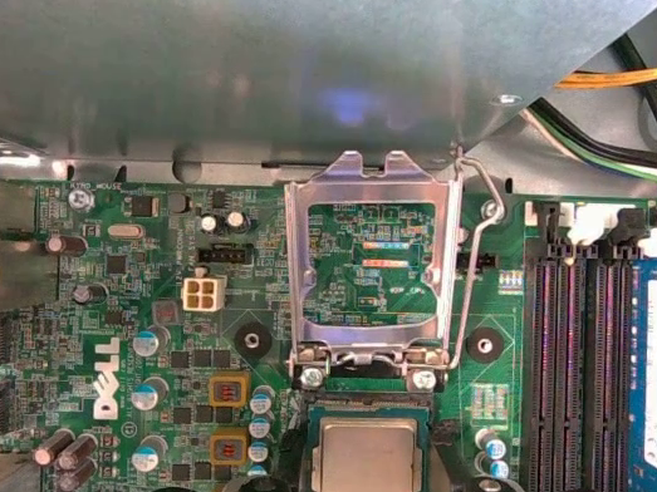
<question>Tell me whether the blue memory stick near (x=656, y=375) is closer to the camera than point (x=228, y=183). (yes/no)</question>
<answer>Yes</answer>
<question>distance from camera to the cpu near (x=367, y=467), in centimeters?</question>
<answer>14.8</answer>
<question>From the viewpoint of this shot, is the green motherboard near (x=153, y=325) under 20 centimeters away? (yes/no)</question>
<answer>Yes</answer>
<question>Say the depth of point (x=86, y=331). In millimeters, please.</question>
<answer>160</answer>
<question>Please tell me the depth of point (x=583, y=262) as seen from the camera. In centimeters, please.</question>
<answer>15.6</answer>
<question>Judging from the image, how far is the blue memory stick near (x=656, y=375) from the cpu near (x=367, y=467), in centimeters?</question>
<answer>8.8</answer>
